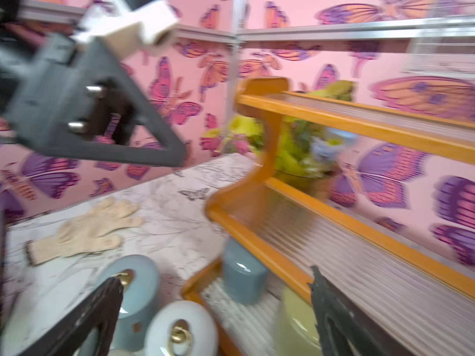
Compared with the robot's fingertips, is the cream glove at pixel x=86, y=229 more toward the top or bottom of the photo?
Top.
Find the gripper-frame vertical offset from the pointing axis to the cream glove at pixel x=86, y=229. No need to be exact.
Down by 20 centimetres.
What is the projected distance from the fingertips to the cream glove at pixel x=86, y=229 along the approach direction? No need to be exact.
Roughly 27 centimetres.
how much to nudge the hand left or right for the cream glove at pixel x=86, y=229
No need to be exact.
Left by 28 centimetres.
